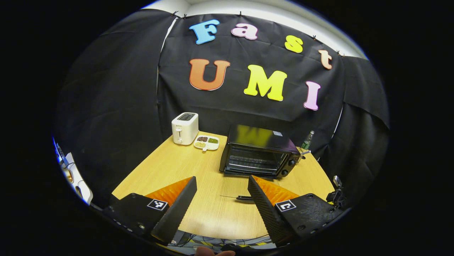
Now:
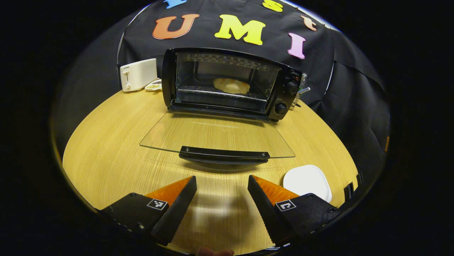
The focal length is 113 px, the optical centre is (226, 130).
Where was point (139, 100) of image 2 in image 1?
[193, 156]
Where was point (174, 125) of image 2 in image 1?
[226, 182]
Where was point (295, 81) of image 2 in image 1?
[295, 159]
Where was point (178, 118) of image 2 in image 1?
[227, 177]
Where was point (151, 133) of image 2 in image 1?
[214, 186]
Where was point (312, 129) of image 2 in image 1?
[307, 179]
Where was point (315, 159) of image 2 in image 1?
hidden
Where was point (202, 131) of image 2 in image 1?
[241, 186]
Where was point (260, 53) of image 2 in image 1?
[280, 111]
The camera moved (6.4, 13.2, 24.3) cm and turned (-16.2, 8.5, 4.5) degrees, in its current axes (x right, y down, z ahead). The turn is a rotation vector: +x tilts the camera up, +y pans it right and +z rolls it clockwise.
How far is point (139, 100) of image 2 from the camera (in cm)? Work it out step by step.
Match in image 1: (193, 156)
Lens distortion: too large to triangulate
Depth ≈ 30.1 cm
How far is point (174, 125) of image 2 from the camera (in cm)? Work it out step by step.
Match in image 1: (226, 182)
Lens distortion: too large to triangulate
Depth ≈ 23.9 cm
